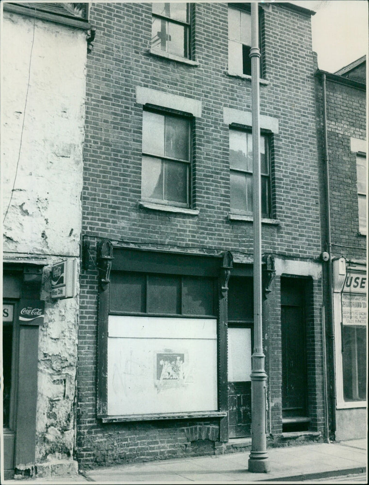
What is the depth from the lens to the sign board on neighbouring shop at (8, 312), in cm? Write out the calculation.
Edges: (8, 304), (8, 322)
Actual span across the view ≈ 30.1 cm
Apparent span = 322 − 304 = 18 px
Focal length ≈ 540 px
Depth = focal length × actual span ÷ apparent span = 540 × 30.1 ÷ 18 = 903.0 cm
